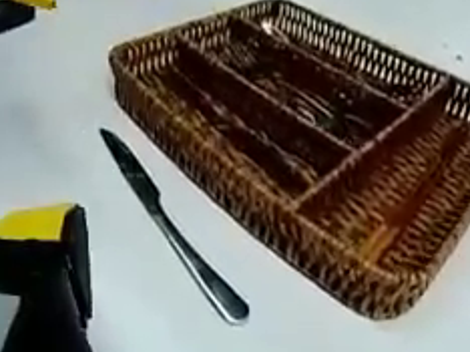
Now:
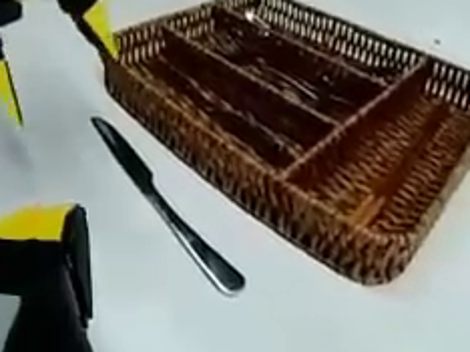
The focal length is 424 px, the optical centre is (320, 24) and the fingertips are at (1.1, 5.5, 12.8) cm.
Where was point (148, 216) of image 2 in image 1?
[153, 234]
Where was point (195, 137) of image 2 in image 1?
[205, 158]
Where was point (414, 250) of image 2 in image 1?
[425, 287]
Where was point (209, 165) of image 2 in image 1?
[219, 187]
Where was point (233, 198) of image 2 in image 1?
[242, 222]
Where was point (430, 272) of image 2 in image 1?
[441, 307]
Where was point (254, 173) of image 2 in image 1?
[263, 201]
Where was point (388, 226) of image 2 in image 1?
[400, 258]
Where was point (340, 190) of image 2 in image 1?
[353, 217]
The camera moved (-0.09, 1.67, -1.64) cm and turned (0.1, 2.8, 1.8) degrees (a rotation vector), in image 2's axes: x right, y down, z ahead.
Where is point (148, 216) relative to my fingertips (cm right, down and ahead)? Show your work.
Same point in image 1: (153, 234)
Lens distortion: too large to triangulate
Depth ≈ 27.4 cm
Right of the camera ≈ -12.9 cm
Down from the camera ≈ 14.3 cm
From the fingertips = (right, down, depth) - fingertips = (-12.9, 14.3, 27.4) - (1.1, 5.5, 12.8) = (-14.0, 8.8, 14.6) cm
Between the fingers? no
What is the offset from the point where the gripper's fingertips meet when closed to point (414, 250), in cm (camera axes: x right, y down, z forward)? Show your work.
Same point in image 1: (425, 287)
Lens distortion: too large to triangulate
Depth ≈ 25.9 cm
Right of the camera ≈ 6.5 cm
Down from the camera ≈ 15.7 cm
From the fingertips = (right, down, depth) - fingertips = (6.5, 15.7, 25.9) - (1.1, 5.5, 12.8) = (5.4, 10.2, 13.1) cm
Between the fingers? no
